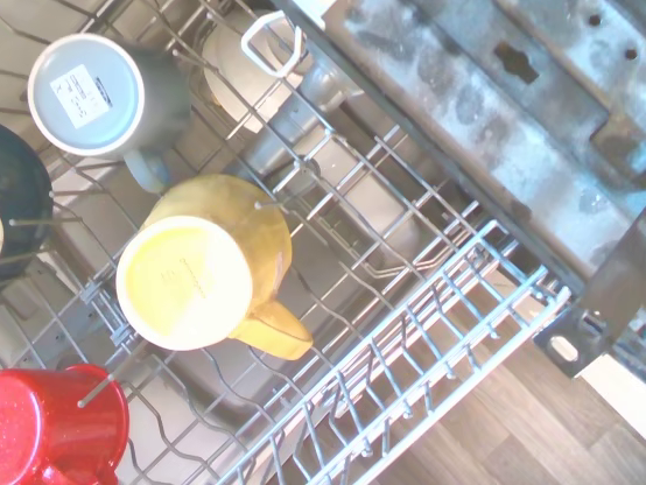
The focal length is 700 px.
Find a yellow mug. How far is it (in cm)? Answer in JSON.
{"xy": [201, 269], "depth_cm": 40.2}
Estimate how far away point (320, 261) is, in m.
0.55
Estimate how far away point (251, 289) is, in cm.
39.3
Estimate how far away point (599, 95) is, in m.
0.28
